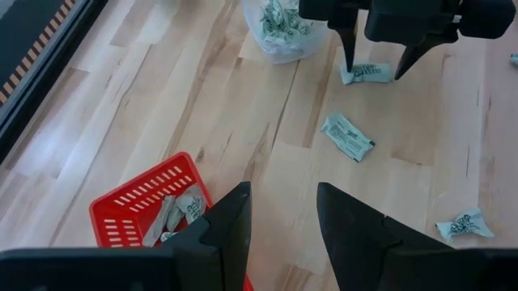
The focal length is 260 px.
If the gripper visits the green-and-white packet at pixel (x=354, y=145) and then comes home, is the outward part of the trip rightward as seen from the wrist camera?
Yes

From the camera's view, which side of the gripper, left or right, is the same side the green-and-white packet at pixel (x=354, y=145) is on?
Right

